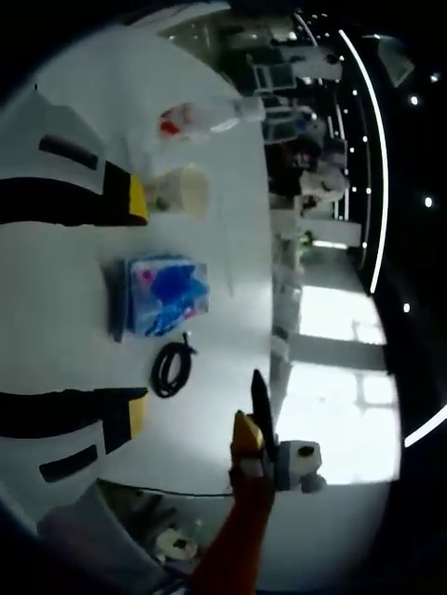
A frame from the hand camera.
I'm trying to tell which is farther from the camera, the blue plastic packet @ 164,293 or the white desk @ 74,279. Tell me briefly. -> Probably the blue plastic packet.
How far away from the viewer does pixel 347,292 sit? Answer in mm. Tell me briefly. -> 4110 millimetres from the camera.
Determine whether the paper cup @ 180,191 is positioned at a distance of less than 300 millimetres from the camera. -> Yes.
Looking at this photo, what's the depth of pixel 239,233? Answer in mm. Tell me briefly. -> Depth: 592 millimetres.
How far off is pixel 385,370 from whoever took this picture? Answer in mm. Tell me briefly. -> Roughly 2253 millimetres.
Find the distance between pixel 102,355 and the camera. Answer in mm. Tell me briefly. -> 205 millimetres, roughly.
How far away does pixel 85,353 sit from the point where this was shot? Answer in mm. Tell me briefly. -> Approximately 180 millimetres.
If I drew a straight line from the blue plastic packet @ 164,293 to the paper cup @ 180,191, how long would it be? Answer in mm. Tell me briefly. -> That's roughly 126 millimetres.
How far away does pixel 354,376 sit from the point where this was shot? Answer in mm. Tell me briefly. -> Approximately 2403 millimetres.
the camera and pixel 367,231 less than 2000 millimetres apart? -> No.
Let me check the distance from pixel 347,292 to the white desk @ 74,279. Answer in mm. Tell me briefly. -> Approximately 4967 millimetres.
